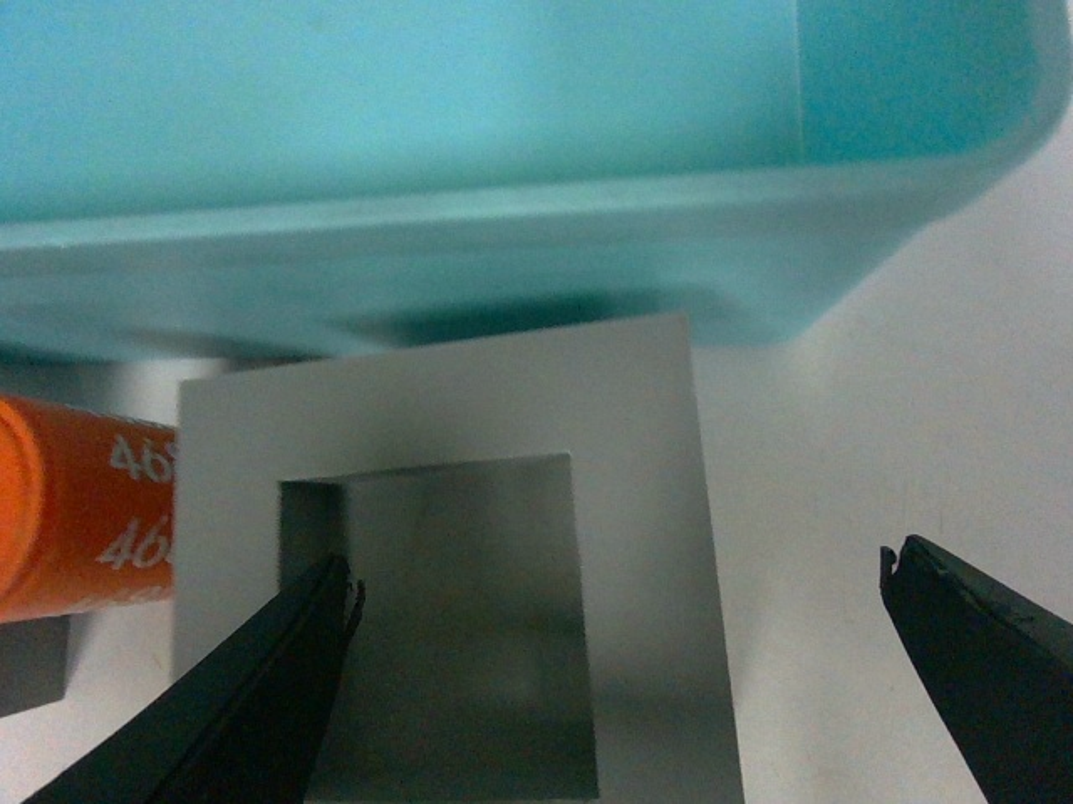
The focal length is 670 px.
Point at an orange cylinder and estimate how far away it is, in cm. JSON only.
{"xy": [88, 478], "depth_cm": 13.2}
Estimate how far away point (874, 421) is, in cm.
17.7
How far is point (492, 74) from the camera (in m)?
0.212
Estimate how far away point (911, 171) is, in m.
0.086
